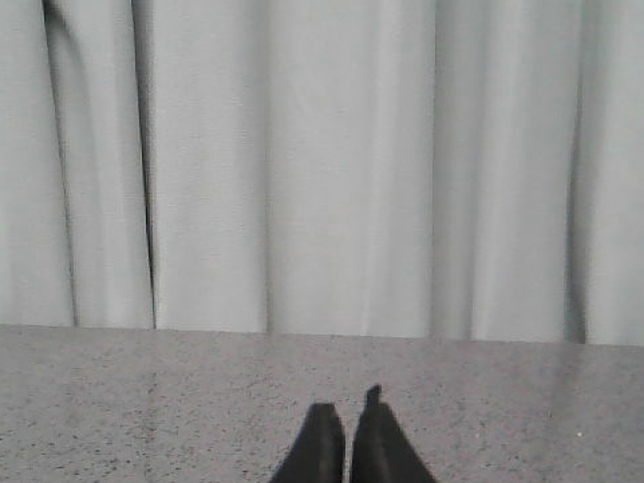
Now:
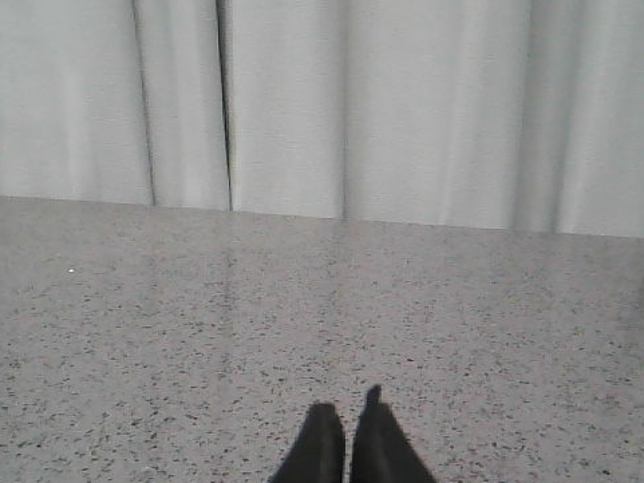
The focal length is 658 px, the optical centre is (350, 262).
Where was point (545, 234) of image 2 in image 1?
[459, 342]
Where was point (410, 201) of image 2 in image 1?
[332, 313]
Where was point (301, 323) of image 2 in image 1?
[219, 452]
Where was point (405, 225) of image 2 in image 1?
[327, 337]
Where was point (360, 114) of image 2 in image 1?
[282, 232]
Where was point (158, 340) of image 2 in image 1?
[70, 482]
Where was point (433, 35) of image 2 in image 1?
[346, 161]
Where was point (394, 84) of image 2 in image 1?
[312, 205]
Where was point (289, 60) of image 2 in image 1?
[211, 186]
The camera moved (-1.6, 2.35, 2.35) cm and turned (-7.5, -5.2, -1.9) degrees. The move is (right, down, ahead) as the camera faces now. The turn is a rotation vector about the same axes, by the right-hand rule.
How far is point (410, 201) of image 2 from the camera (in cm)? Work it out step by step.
Same point in image 1: (332, 313)
Lens distortion: small
Without the rotation = (332, 313) rotated by (7.5, 5.2, 1.9) degrees = (392, 227)
Disparity in y = 227 − 201 = 26 px
Pixels from centre = 227 − 262 = -35 px
Depth = (focal length × move down − pixels from centre × move ahead) ÷ disparity = (658 × 2.35 − (-35) × 2.35) ÷ 26 = (1546.3 − (-82.25)) ÷ 26 = 1628.55 ÷ 26 = 62.6 cm
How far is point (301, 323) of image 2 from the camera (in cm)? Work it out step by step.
Same point in image 1: (219, 452)
Lens distortion: small
Without the rotation = (219, 452) rotated by (7.5, 5.2, 1.9) degrees = (278, 356)
Disparity in y = 356 − 323 = 33 px
Pixels from centre = 356 − 262 = 94 px
Depth = (focal length × move down − pixels from centre × move ahead) ÷ disparity = (658 × 2.35 − 94 × 2.35) ÷ 33 = (1546.3 − 220.9) ÷ 33 = 1325.4 ÷ 33 = 40.2 cm
